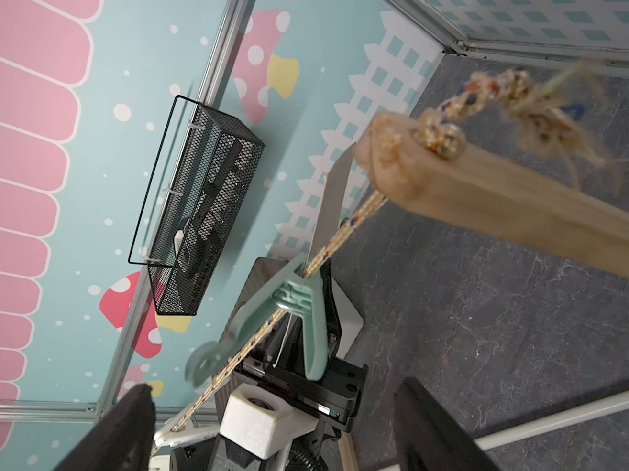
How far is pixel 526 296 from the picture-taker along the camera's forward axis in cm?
48.7

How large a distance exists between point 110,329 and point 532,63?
1029mm

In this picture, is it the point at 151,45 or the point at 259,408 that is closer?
the point at 259,408

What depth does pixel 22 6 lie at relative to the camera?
0.436 metres

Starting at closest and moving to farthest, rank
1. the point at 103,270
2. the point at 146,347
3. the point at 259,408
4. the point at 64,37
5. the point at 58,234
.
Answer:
1. the point at 259,408
2. the point at 64,37
3. the point at 58,234
4. the point at 103,270
5. the point at 146,347

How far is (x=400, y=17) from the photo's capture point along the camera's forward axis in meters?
0.669

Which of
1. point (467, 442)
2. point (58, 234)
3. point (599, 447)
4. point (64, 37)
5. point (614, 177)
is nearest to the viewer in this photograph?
point (467, 442)

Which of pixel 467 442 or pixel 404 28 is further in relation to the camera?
pixel 404 28

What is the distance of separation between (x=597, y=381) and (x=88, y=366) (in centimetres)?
102.9

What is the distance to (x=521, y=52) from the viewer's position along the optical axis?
23.11 inches

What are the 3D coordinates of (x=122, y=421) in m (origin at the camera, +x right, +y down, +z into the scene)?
(-0.045, 0.041, 0.070)

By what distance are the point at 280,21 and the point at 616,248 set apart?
0.623 metres

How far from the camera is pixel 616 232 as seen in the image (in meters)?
0.114

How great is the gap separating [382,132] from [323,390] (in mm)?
195

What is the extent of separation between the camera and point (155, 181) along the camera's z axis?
642 mm

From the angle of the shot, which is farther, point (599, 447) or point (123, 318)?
point (123, 318)

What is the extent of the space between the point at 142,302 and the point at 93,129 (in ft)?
1.255

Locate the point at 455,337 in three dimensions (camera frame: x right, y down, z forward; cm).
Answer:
(21.7, 15.0, 55.1)

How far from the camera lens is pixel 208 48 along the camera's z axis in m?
0.563

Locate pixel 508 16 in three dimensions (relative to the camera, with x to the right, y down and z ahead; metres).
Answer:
(0.303, -0.326, 0.549)

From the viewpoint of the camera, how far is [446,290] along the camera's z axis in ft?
1.902

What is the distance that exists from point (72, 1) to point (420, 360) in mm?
801

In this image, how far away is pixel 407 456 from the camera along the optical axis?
95 mm
